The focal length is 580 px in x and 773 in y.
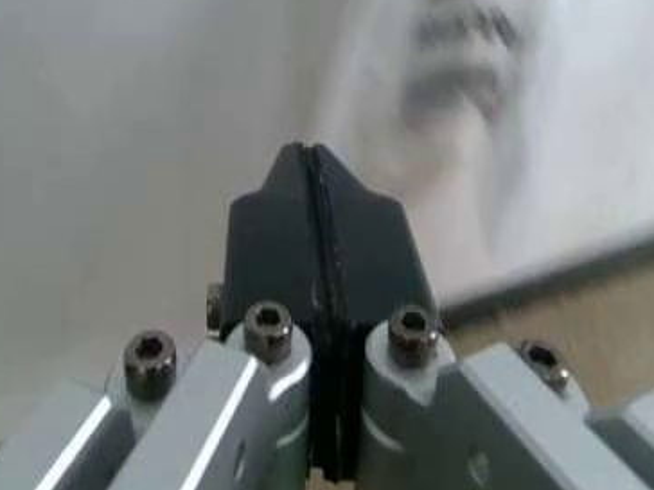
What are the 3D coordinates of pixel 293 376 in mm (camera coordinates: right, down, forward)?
(-6, 15, 93)

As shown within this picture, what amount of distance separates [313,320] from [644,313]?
2.586ft

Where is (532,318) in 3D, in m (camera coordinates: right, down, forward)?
(0.245, 0.065, 0.745)

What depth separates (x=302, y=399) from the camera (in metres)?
0.10

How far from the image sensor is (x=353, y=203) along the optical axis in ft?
0.42

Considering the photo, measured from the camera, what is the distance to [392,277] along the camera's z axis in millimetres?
113

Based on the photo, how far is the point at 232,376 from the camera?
3.17 inches

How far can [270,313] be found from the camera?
0.320ft

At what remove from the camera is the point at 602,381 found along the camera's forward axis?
28.36 inches

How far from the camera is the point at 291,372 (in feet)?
0.31

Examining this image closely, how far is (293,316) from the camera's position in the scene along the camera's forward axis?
0.10m

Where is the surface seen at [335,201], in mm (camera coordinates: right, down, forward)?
(1, -7, 128)

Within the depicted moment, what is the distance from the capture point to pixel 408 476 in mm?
99
